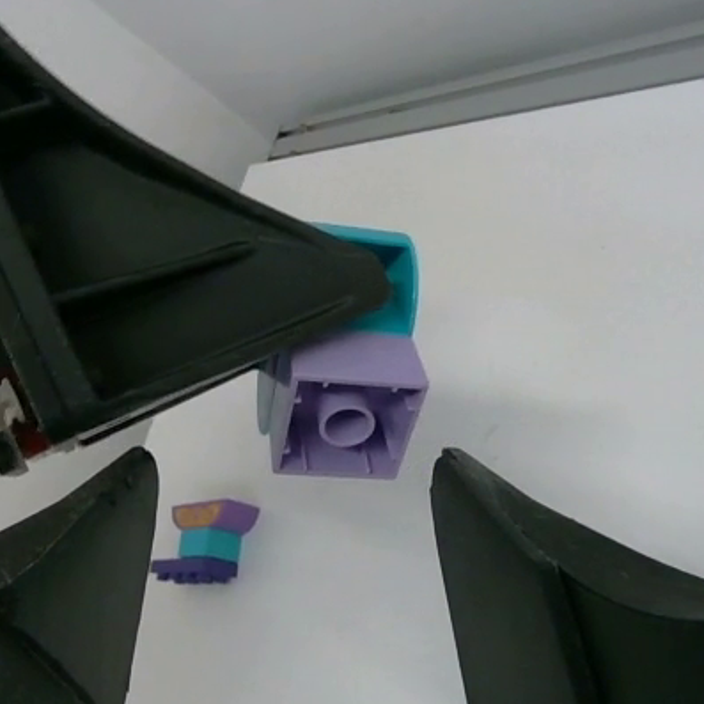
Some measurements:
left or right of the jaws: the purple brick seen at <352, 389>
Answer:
My answer: right.
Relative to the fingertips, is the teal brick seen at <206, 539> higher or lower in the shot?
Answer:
In the shot, the teal brick seen at <206, 539> appears lower than the fingertips.
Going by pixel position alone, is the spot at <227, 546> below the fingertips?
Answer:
Yes.
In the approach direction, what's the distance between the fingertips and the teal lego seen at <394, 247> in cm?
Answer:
Approx. 5.9 cm.
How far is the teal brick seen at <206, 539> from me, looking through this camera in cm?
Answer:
Depth: 48.1 cm.
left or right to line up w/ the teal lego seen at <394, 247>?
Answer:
That's right.
